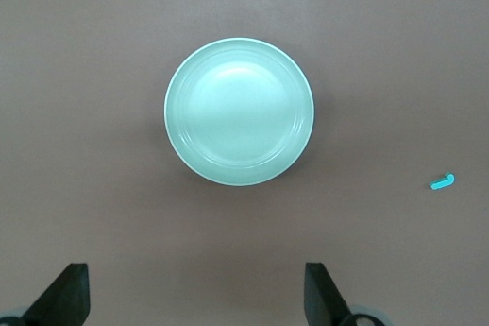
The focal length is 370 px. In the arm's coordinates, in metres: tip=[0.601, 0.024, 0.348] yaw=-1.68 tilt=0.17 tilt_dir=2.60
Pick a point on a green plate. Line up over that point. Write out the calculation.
Green plate: at (240, 112)
Spot straight below the gripper: (230, 117)
Error right in the picture ≈ 0.013 m
Error up in the picture ≈ 0.006 m
Picture right, in the arm's axes = (cos(yaw), sin(yaw)) = (cos(-1.68), sin(-1.68)) = (-0.109, -0.994)
Picture up, in the arm's axes = (-sin(yaw), cos(yaw)) = (0.994, -0.109)
Move = error right · picture right + error up · picture up = 0.013 · (-0.109, -0.994) + 0.006 · (0.994, -0.109) = (0.005, -0.014) m
New position = tip + move = (0.601, 0.024) + (0.005, -0.014) = (0.606, 0.010) m
Distance to move = √(0.005² + (-0.014)²) = 0.015 m
Lined up to begin with (within 0.02 m)? 0.015 < 0.02, so yes
